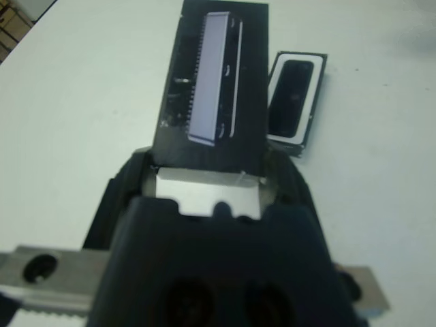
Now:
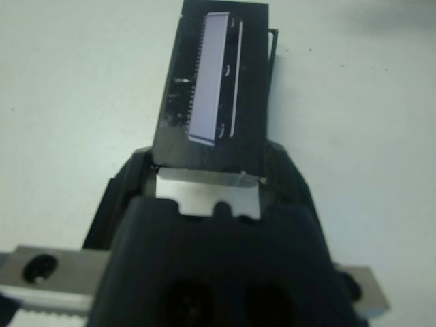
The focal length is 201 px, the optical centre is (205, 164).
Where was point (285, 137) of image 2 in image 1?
[326, 145]
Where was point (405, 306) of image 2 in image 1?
[416, 291]
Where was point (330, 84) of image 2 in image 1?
[372, 101]
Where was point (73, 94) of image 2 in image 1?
[157, 103]
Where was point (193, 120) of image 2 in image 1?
moved
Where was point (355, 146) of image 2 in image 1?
[390, 157]
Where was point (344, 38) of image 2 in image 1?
[390, 59]
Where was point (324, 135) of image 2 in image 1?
[362, 146]
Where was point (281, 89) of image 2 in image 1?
[326, 104]
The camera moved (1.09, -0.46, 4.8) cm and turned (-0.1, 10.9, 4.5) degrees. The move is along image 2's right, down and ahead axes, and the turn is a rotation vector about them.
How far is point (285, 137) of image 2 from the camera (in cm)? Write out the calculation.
In image 1: (326, 145)
Lens distortion: small
Corrected for the turn = (326, 145) rotated by (0.1, -10.9, -4.5) degrees = (277, 139)
Disparity in x = 277 - 285 = -8 px, too small to triangulate
Depth by eye ≈ 15.3 cm
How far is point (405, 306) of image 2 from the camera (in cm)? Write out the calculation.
In image 1: (416, 291)
Lens distortion: too large to triangulate
Depth by eye ≈ 10.8 cm
